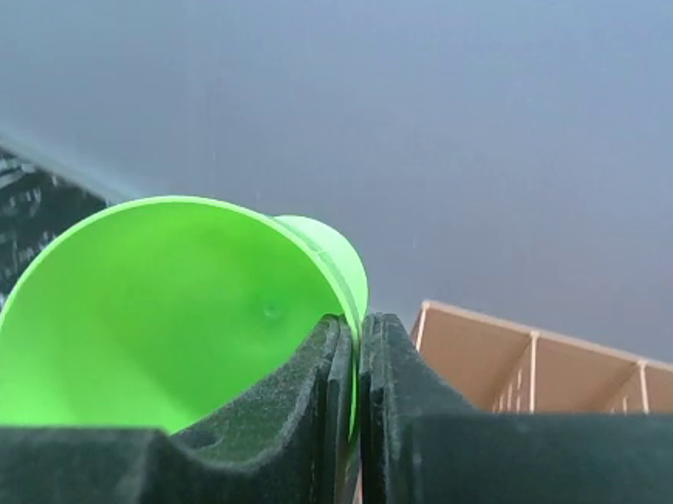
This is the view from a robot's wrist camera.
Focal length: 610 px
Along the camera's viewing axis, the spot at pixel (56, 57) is 73.1 centimeters out.
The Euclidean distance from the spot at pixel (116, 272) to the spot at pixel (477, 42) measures 40.8 centimeters.
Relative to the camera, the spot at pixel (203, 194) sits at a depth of 76.7 centimeters.
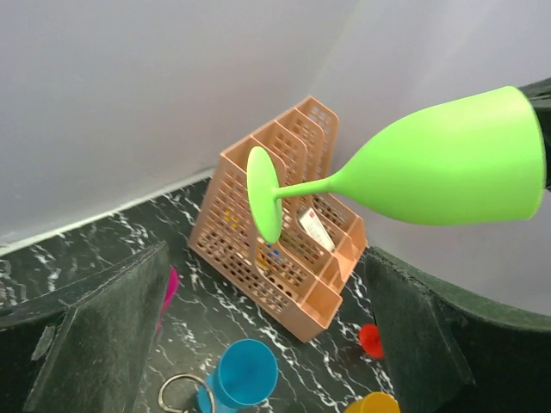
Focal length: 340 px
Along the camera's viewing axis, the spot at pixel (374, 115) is 84.3 centimeters out.
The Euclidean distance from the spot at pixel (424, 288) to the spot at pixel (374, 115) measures 82.4 centimeters.
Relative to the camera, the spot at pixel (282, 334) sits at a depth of 68.0 centimeters.
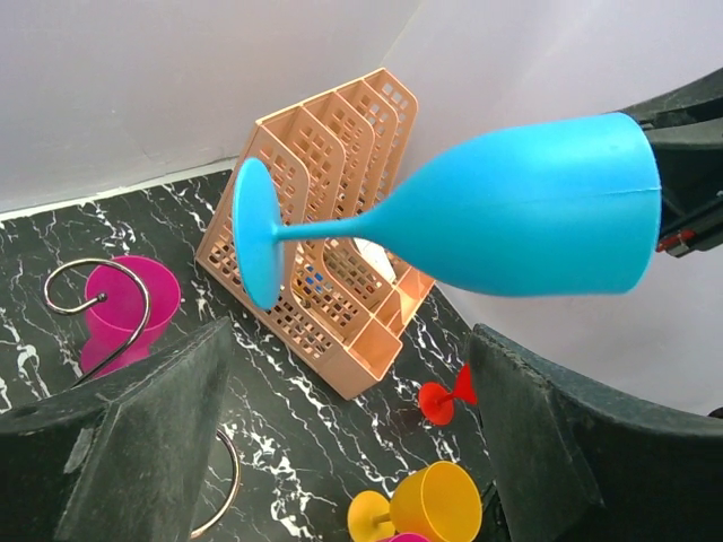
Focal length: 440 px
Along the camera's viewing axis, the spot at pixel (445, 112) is 84.5 centimeters out.
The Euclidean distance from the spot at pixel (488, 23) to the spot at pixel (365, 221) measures 71.2 centimeters.
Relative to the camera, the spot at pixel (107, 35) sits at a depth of 49.2 centimeters.
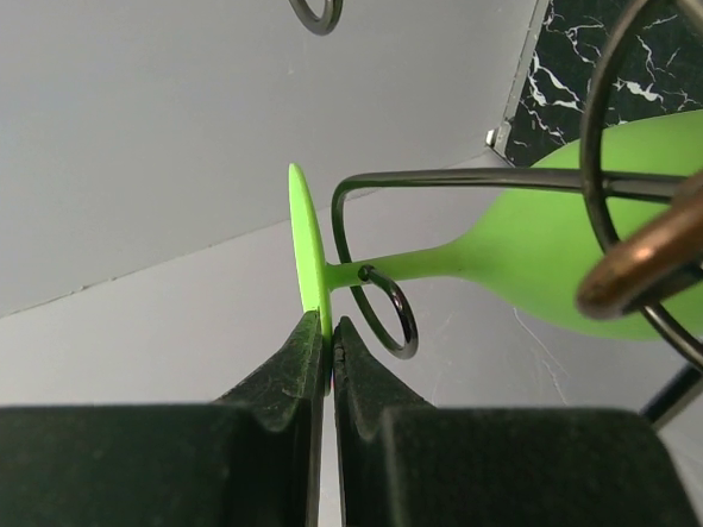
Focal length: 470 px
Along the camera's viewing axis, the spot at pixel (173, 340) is 45.2 centimeters out.
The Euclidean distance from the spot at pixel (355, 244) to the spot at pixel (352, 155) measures 10.2 centimeters.
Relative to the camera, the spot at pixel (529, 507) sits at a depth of 3.0 centimeters.
